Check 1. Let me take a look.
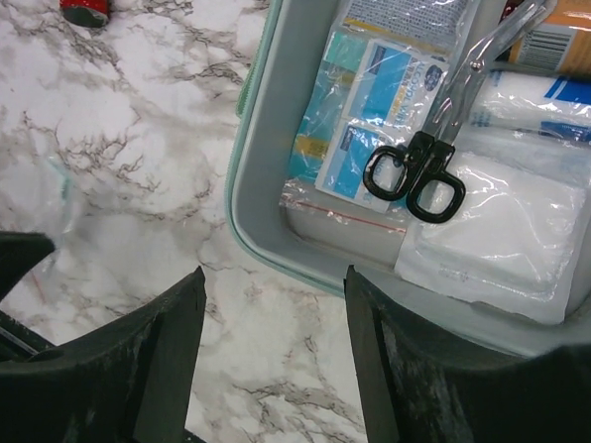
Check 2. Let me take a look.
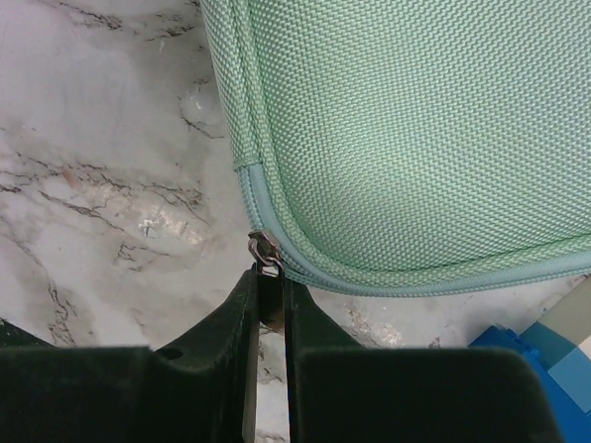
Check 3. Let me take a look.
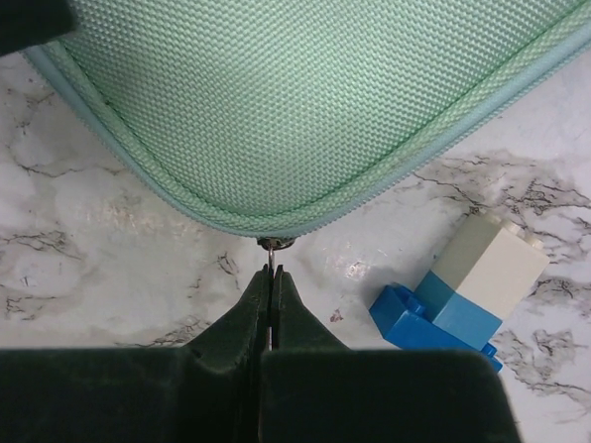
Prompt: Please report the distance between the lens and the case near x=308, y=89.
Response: ~101 millimeters

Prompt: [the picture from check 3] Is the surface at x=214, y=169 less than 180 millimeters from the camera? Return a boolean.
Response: true

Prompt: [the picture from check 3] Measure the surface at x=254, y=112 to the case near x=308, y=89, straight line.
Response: ~15 millimeters

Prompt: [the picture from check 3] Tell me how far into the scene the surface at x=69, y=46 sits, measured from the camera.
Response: ~98 millimeters

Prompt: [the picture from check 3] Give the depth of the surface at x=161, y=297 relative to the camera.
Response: ~214 millimeters

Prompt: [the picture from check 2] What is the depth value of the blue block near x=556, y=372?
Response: ~189 millimeters

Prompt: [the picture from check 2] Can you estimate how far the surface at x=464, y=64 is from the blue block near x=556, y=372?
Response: ~160 millimeters

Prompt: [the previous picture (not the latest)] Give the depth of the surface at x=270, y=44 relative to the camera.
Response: ~111 millimeters

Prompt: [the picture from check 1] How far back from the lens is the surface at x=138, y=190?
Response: ~357 millimeters

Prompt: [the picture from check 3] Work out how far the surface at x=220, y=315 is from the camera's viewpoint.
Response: ~218 millimeters

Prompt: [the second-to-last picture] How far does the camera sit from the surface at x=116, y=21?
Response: ~193 millimeters

